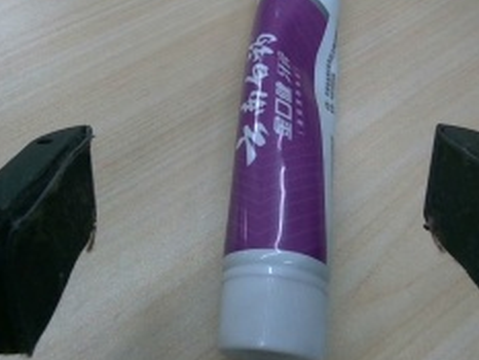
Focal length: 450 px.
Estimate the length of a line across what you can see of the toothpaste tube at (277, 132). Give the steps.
Real size ≈ 3.1 cm
Endpoints: (238, 131), (331, 135)
Size in pixels = sqrt((331 - 238)^2 + (135 - 131)^2) = 93 px
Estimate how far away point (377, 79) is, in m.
0.184
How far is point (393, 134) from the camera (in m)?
0.168
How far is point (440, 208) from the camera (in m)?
0.092
